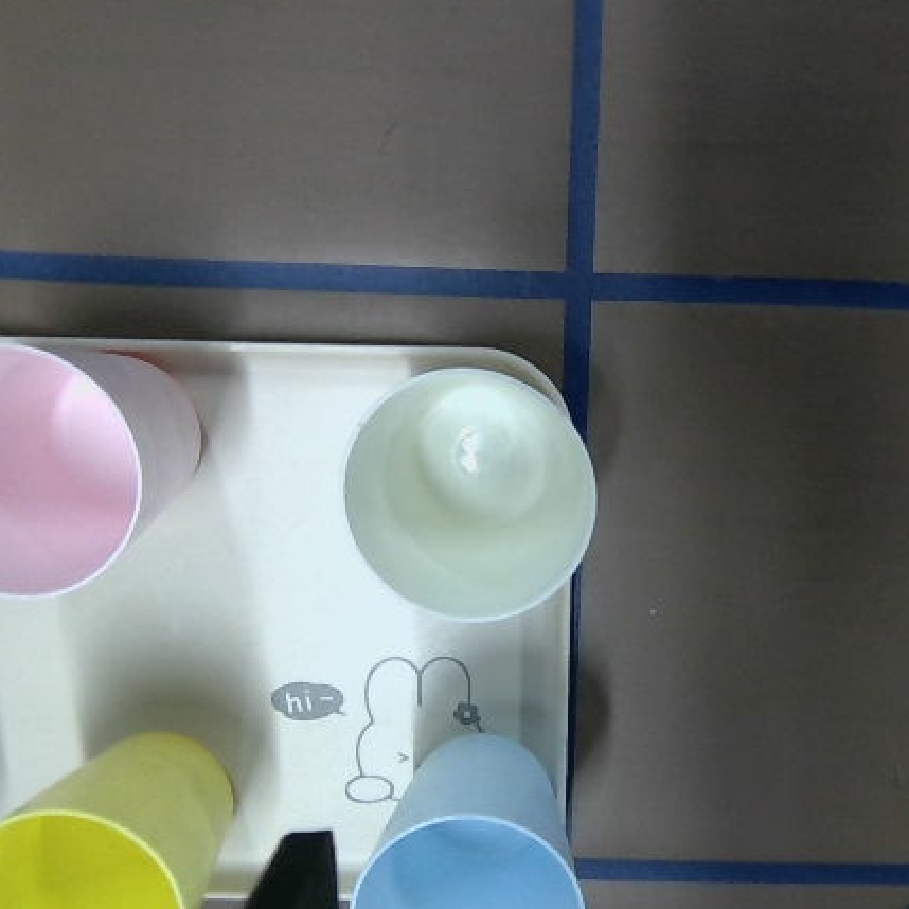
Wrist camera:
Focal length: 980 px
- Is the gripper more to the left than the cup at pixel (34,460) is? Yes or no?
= no
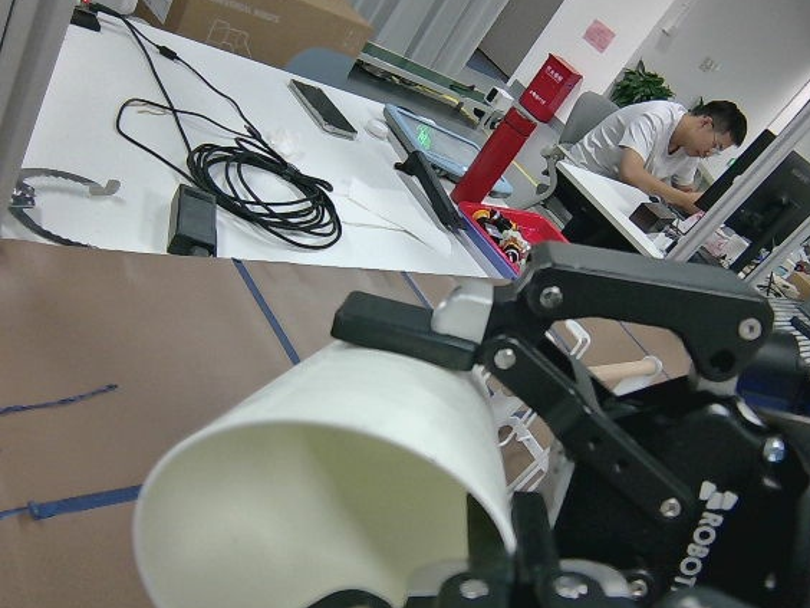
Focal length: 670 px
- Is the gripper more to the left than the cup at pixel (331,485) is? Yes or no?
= no
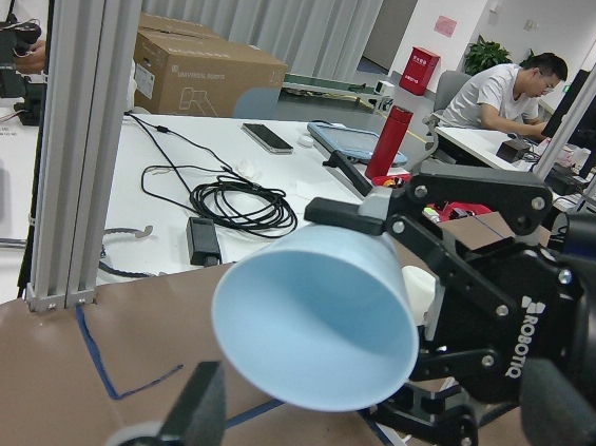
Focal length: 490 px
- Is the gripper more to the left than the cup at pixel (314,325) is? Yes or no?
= no
